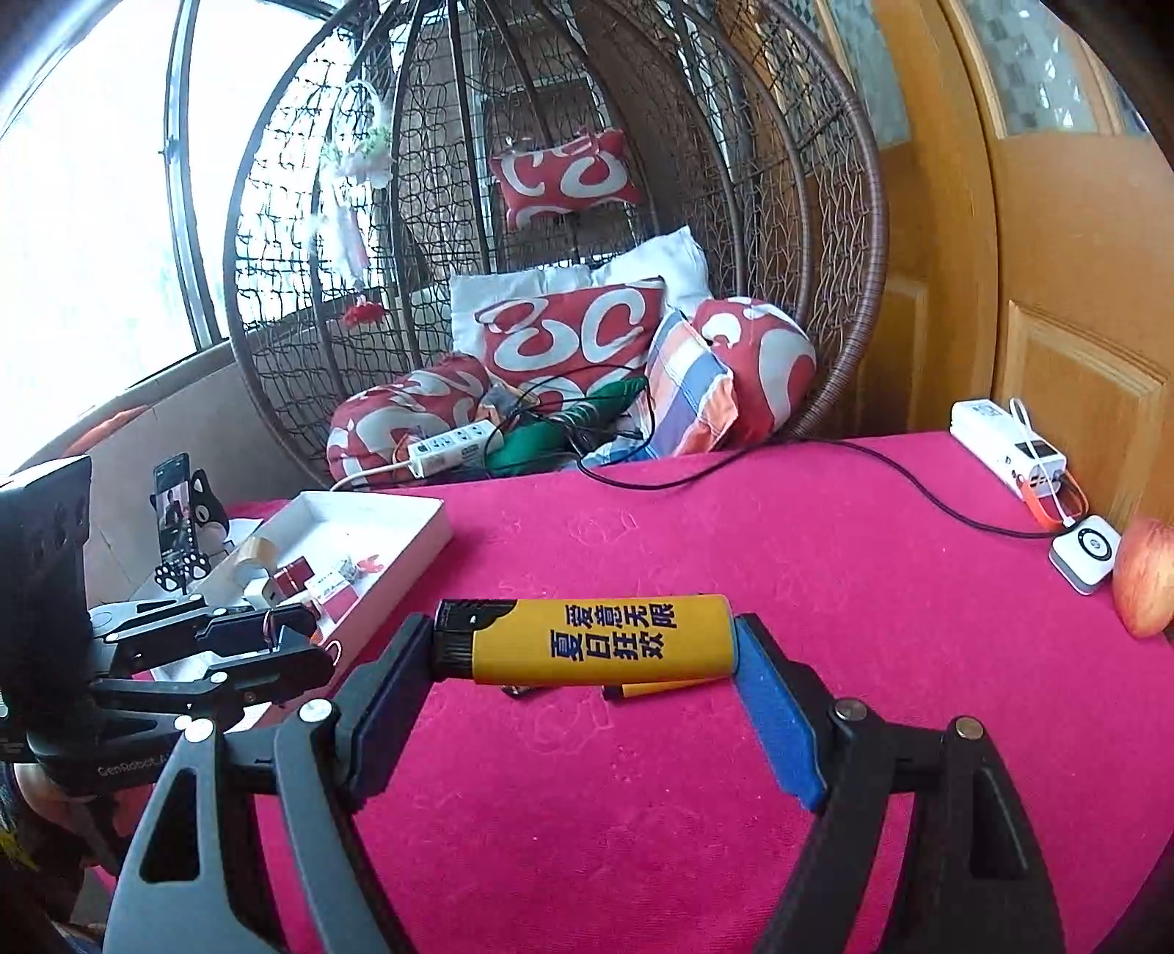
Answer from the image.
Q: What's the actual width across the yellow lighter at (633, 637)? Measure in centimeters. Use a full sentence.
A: Width-wise, the yellow lighter at (633, 637) comes in at 2.2 cm.
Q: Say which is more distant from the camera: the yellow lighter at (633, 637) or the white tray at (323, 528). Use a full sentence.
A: Comparing the white tray at (323, 528) and the yellow lighter at (633, 637), the more distant object is the white tray.
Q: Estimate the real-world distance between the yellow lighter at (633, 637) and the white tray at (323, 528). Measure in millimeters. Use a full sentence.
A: The segment joining the yellow lighter at (633, 637) and the white tray at (323, 528) has a length of 508 mm.
